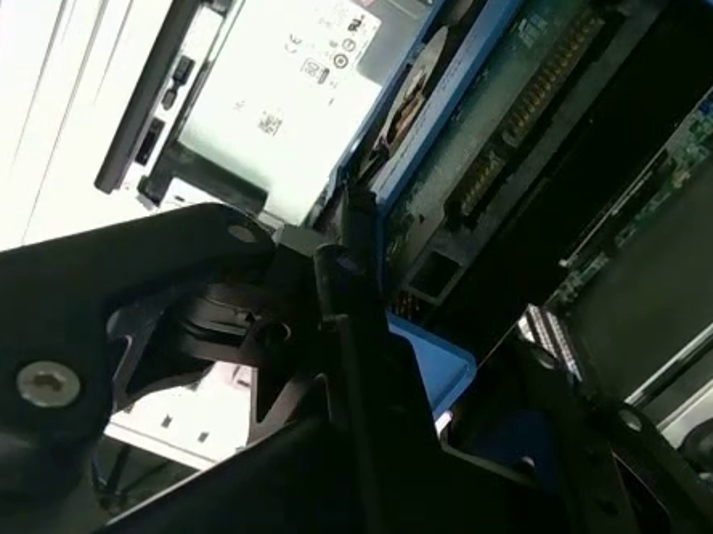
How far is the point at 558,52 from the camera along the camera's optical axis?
0.105 m

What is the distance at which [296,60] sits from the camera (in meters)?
0.300

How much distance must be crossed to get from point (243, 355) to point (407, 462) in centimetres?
4.4

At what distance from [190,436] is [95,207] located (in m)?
0.263

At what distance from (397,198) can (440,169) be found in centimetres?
2.0

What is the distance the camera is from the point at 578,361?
0.468m

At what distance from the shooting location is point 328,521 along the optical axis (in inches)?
2.77

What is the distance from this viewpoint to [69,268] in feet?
0.275

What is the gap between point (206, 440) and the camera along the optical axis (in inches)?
25.88

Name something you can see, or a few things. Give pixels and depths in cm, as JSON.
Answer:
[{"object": "disk", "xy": [535, 85], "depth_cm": 10.8}]

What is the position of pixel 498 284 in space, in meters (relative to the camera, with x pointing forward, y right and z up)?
(0.119, 0.027, -0.003)

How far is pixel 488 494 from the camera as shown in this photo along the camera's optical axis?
84mm

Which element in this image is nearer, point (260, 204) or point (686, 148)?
point (260, 204)

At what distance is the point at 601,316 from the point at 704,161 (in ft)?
0.452

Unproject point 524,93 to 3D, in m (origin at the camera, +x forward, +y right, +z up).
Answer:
(0.109, 0.029, 0.030)

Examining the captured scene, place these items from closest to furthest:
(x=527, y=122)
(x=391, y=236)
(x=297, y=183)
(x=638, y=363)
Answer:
(x=527, y=122) → (x=391, y=236) → (x=297, y=183) → (x=638, y=363)

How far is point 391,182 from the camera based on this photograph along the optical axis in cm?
15.4
